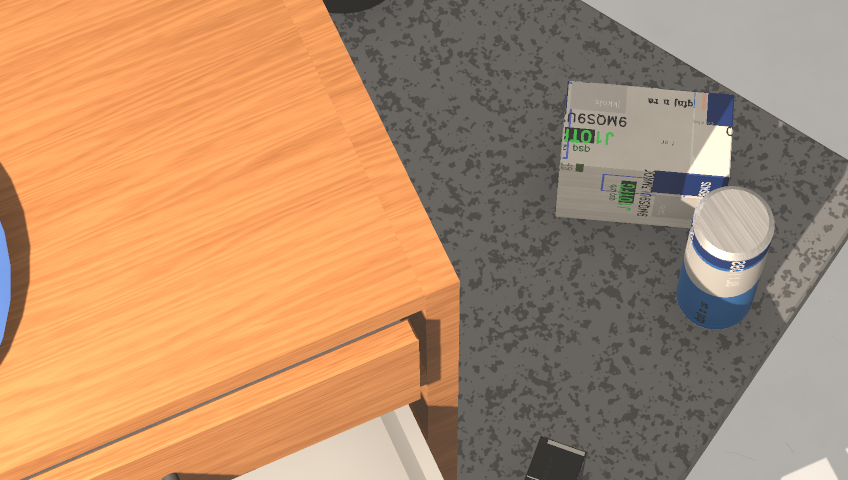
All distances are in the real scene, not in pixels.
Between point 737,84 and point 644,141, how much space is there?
855 mm

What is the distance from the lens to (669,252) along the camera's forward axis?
5.783 feet

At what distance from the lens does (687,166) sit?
1.687 meters

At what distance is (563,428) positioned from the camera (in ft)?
5.622

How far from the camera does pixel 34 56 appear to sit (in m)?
1.210

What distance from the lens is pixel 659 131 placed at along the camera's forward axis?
169.7 cm

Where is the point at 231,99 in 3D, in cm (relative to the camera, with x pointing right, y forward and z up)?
(-9.2, 120.0, 6.7)

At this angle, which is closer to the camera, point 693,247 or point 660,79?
point 693,247

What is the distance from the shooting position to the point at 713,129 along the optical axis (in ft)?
5.569

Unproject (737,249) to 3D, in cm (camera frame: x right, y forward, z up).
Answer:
(20.2, 161.8, -0.6)

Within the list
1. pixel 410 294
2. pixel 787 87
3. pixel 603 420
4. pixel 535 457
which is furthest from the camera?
pixel 787 87

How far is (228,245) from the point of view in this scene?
117.1 cm

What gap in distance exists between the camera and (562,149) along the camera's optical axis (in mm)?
1693

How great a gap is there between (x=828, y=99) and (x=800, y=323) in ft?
0.798

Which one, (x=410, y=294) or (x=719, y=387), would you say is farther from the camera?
(x=719, y=387)

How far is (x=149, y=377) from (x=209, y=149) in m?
0.117

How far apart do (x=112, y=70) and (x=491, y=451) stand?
1.912 feet

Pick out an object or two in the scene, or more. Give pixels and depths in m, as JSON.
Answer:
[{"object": "can", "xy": [724, 257], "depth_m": 1.619}]
